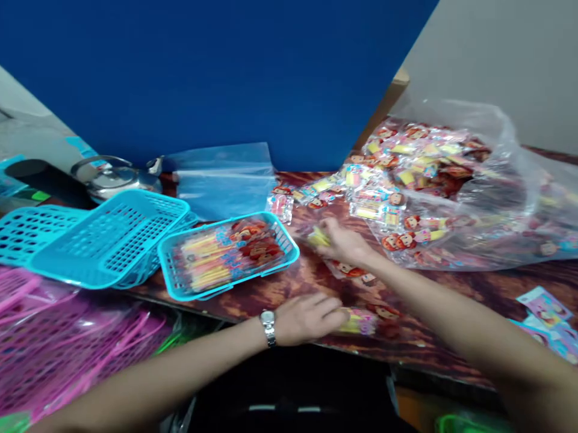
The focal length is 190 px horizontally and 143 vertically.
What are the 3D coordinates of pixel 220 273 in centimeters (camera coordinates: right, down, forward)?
(-10.2, 11.3, 28.6)

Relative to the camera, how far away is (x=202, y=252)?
0.297 meters

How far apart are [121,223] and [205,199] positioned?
6.78 inches

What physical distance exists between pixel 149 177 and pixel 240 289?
0.386 meters

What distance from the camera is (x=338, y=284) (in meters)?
0.391

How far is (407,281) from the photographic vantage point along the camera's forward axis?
9.80 inches

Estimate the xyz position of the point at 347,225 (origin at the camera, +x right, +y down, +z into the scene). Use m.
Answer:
(0.149, 0.029, 0.484)

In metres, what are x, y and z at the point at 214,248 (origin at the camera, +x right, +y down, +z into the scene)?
(-0.118, 0.068, 0.303)

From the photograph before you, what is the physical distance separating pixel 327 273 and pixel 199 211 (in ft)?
1.124

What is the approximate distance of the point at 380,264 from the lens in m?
0.281

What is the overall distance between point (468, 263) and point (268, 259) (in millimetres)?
459

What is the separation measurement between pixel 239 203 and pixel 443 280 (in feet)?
1.722

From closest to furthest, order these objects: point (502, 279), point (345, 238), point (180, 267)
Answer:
point (180, 267) → point (345, 238) → point (502, 279)

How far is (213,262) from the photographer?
0.294 metres

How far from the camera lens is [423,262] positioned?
43.8cm

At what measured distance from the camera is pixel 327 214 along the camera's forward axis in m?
0.494

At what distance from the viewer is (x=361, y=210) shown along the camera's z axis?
505 mm

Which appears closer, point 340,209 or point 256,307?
point 256,307

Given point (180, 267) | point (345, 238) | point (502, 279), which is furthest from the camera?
point (502, 279)

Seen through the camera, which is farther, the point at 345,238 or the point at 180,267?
the point at 345,238

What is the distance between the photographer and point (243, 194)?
0.504 metres

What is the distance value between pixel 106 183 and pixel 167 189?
0.115 meters

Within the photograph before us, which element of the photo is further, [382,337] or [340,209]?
[340,209]
